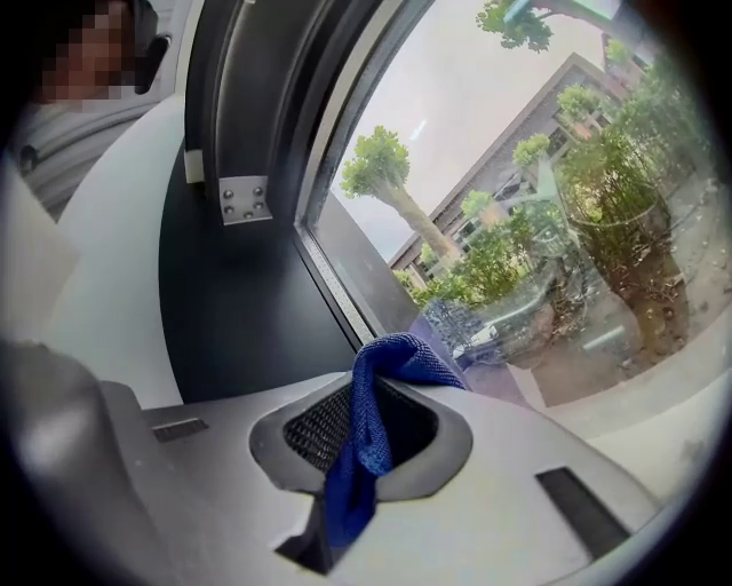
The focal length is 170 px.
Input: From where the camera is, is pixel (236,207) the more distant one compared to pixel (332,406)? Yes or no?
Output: yes
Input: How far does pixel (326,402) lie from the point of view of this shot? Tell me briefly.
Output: The depth at pixel (326,402) is 7.4 cm.
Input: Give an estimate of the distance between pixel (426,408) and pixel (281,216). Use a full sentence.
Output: A string stretched from pixel (426,408) to pixel (281,216) would measure 18.0 cm.
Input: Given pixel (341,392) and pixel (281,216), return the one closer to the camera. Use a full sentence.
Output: Comparing pixel (341,392) with pixel (281,216), the nearer to the camera is pixel (341,392).
